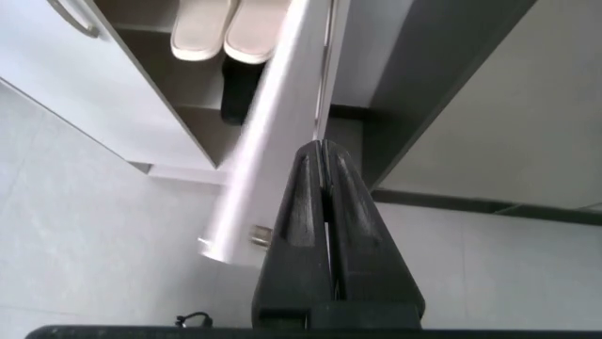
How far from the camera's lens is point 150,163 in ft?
3.36

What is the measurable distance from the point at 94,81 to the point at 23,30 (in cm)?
11.7

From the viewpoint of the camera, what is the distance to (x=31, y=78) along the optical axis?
0.56 meters

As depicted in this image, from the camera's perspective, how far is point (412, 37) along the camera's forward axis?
623mm

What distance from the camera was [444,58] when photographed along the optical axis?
0.45m

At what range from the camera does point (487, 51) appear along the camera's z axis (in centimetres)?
34.2

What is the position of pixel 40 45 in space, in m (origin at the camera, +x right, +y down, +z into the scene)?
(-0.382, -0.183, 0.456)

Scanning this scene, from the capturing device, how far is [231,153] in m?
0.94

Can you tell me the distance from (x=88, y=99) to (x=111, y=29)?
0.833 ft

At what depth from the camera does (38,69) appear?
0.52 metres

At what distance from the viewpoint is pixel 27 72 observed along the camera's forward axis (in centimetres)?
53.6

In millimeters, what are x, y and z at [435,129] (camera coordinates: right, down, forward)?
(234, -66, 518)

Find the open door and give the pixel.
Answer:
[273, 122]
